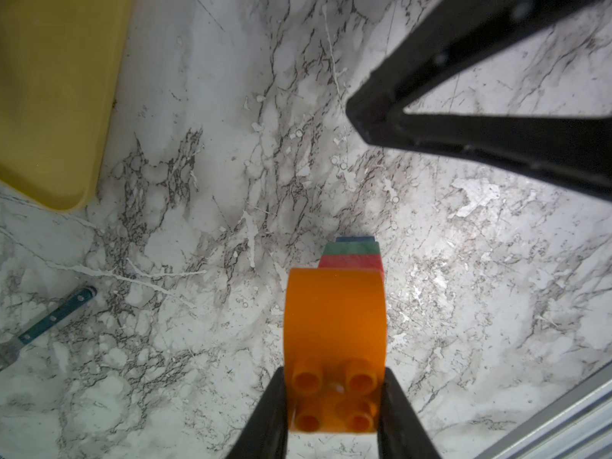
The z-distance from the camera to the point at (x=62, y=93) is 8.4 in.
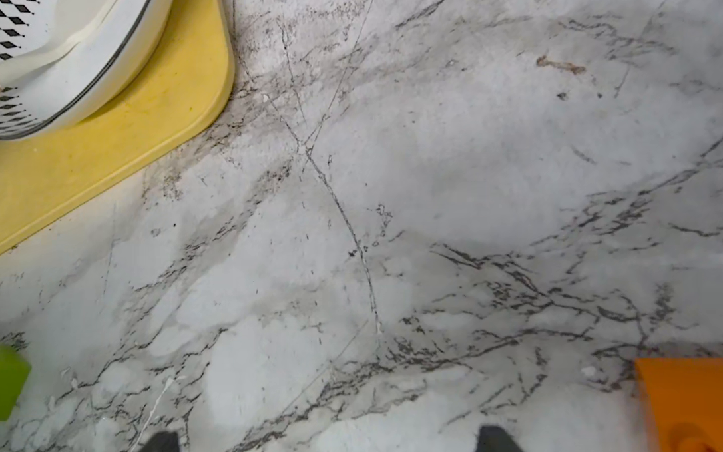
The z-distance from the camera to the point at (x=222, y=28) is 10.0 in.
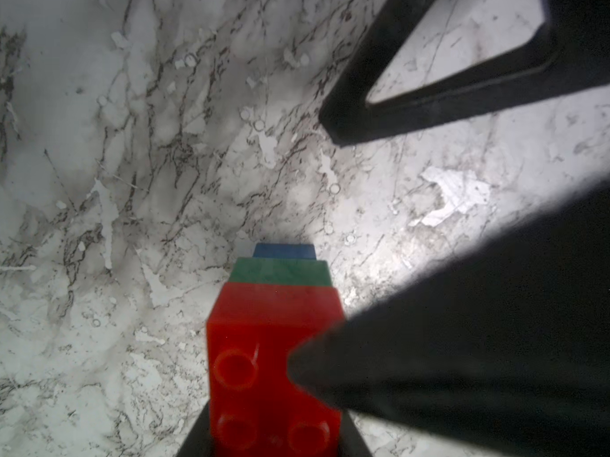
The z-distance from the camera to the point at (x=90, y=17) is 4.2 in.
